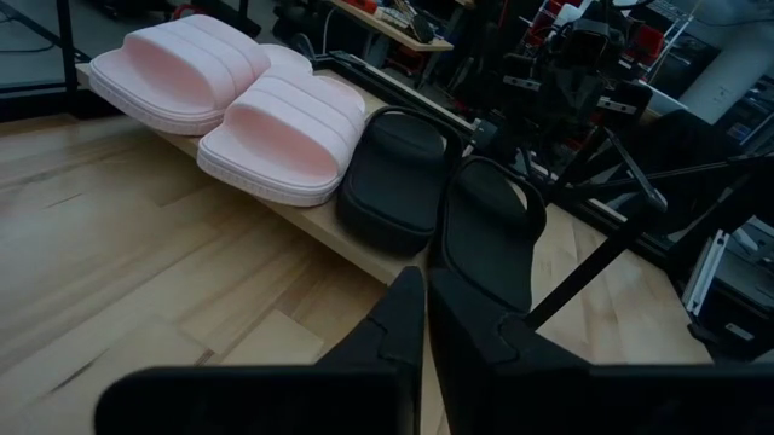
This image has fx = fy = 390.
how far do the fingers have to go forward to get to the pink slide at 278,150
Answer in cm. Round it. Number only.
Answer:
19
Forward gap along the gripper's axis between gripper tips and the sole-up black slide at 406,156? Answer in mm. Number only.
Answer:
282
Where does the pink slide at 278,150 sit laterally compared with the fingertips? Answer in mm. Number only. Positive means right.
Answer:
-93
